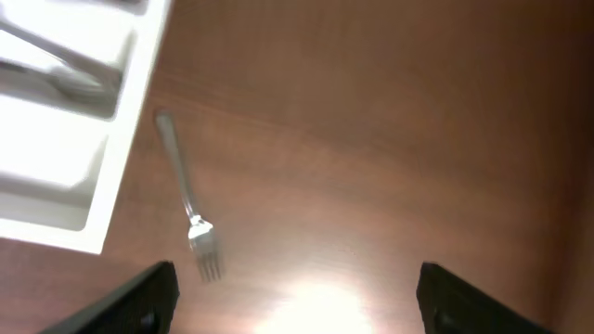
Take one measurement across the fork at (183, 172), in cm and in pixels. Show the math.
Actual size ≈ 20.0 cm
Edges: (166, 110), (213, 280)
Size in pixels = √((213 - 166)² + (280 - 110)²) = 176 px
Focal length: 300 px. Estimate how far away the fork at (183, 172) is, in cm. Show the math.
Distance = focal length · actual size / size in pixels = 300 · 20.0 / 176 = 34.1 cm
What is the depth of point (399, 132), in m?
0.398
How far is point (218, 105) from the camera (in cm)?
34.2
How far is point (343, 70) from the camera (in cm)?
37.6
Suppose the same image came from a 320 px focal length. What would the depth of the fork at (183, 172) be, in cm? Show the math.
Distance = focal length · actual size / size in pixels = 320 · 20.0 / 176 = 36.4 cm
